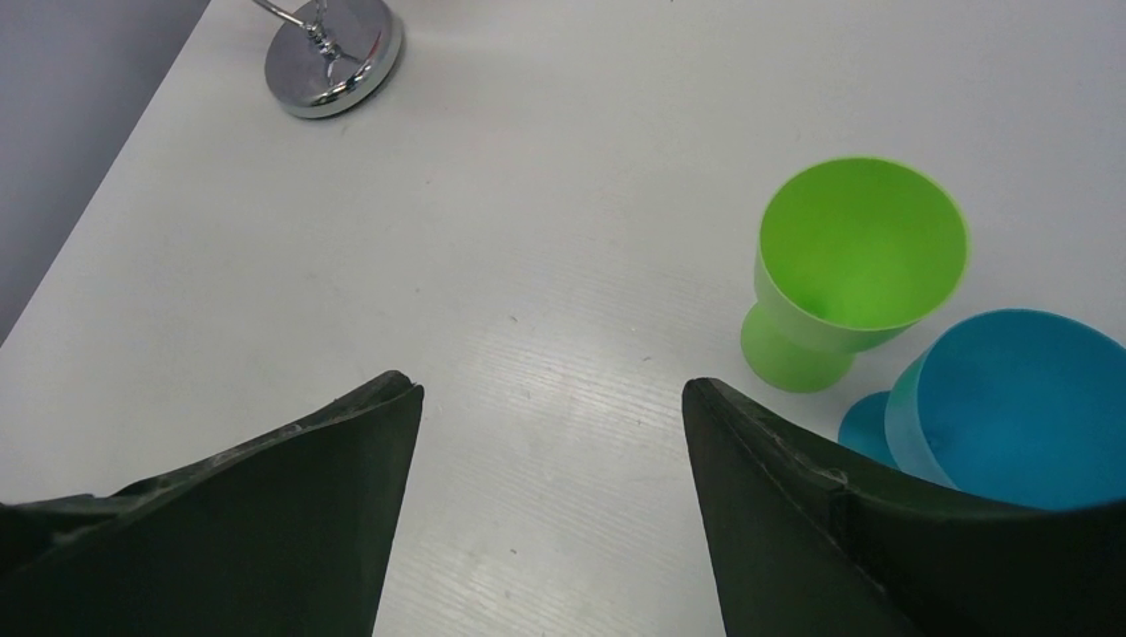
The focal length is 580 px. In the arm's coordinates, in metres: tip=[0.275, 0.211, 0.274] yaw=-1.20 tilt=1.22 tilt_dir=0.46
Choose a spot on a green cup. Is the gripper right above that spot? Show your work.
Green cup: pixel (862, 258)
Spot straight below the gripper: (647, 466)
Gap right in the image ≈ 0.126 m
Gap up in the image ≈ 0.094 m
Image right, in the arm's axes = (cos(yaw), sin(yaw)) = (cos(-1.20), sin(-1.20)) = (0.362, -0.932)
Image up, in the arm's axes = (-sin(yaw), cos(yaw)) = (0.932, 0.362)
Move = gap right × image right + gap up × image up = 0.126 × (0.362, -0.932) + 0.094 × (0.932, 0.362) = (0.133, -0.083) m
Goal = tip + move = (0.275, 0.211) + (0.133, -0.083) = (0.408, 0.128) m
Distance to move = √(0.133² + (-0.083)²) = 0.157 m
Lined up (within 0.02 m)? 0.157 ≥ 0.02, so no
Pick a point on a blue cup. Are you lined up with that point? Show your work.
Blue cup: pixel (999, 418)
Spot straight below the gripper: (647, 466)
Gap right in the image ≈ 0.184 m
Gap up in the image ≈ 0.014 m
Image right, in the arm's axes = (cos(yaw), sin(yaw)) = (cos(-1.20), sin(-1.20)) = (0.362, -0.932)
Image up, in the arm's axes = (-sin(yaw), cos(yaw)) = (0.932, 0.362)
Move = gap right × image right + gap up × image up = 0.184 × (0.362, -0.932) + 0.014 × (0.932, 0.362) = (0.080, -0.166) m
Goal = tip + move = (0.275, 0.211) + (0.080, -0.166) = (0.355, 0.045) m
Distance to move = √(0.080² + (-0.166)²) = 0.184 m
Lined up (within 0.02 m)? 0.184 ≥ 0.02, so no
